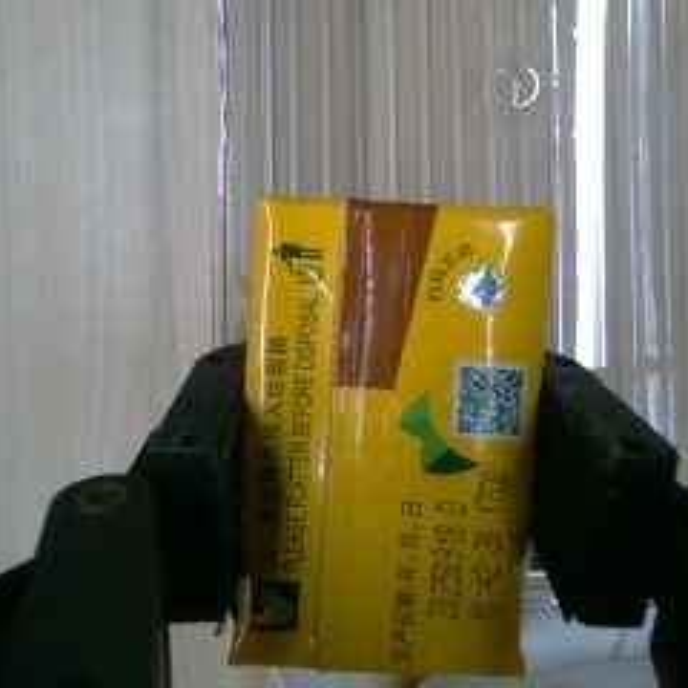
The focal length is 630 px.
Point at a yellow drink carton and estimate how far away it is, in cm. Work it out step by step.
Location: (394, 431)
Edge pixels: (247, 426), (530, 445)
Span in pixels = √((530 - 247)² + (445 - 426)²) = 284 px
Real span ≈ 3.3 cm
Distance = focal length · real span / span in pixels = 630 · 3.3 / 284 = 7.3 cm
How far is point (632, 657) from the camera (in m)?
0.161
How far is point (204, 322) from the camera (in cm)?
19.5
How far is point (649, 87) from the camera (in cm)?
19.3
